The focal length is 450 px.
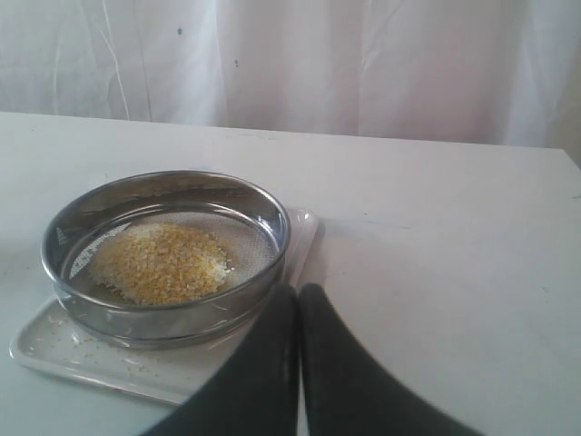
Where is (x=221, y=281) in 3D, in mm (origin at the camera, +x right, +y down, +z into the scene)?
(-59, 71, 390)

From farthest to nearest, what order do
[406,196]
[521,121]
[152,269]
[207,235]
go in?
[521,121] → [406,196] → [207,235] → [152,269]

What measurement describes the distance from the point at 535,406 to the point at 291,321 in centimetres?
27.9

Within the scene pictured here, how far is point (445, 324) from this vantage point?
1.177 feet

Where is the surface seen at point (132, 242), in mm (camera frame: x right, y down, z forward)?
(-138, 37, 393)

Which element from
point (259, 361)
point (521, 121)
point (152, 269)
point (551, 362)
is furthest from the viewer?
point (521, 121)

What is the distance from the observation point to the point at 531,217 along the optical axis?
0.498 m

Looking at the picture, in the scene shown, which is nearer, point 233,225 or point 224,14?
point 233,225

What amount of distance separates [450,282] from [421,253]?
4.6 cm

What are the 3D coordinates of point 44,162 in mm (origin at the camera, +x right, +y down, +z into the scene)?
(-340, -53, 628)

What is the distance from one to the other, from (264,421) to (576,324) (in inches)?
15.09

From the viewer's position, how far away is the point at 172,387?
306 millimetres

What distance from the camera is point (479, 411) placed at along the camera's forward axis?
0.963 feet

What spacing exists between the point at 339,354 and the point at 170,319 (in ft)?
0.817

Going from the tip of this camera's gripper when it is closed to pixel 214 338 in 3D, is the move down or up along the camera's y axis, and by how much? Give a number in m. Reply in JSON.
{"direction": "down", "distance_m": 0.071}

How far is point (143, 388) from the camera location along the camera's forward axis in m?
0.305

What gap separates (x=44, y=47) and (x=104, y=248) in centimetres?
62.5

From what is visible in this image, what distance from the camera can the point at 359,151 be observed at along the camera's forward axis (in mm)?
658

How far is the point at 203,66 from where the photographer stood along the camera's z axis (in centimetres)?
77.5

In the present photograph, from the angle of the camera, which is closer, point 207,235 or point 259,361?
point 259,361

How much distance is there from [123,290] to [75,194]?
9.05 inches

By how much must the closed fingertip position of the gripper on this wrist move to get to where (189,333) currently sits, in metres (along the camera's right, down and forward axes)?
(-0.074, 0.063, 0.204)

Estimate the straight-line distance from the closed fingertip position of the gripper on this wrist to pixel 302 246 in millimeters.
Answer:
324

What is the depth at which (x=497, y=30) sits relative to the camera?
2.110 ft

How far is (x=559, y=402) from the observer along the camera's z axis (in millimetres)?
298

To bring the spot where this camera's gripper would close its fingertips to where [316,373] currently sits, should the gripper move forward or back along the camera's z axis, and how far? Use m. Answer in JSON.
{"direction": "back", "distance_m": 0.044}

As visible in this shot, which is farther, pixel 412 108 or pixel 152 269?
pixel 412 108
